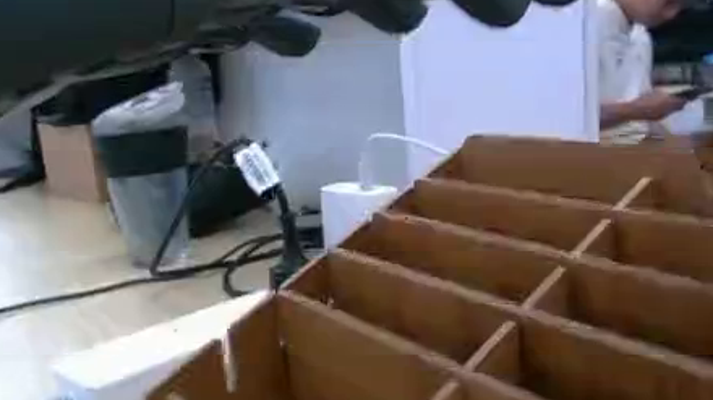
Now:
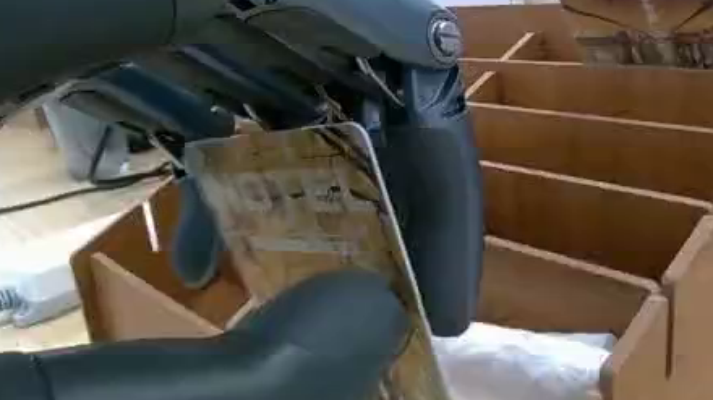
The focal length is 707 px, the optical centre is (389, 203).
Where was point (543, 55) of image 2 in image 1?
[659, 200]
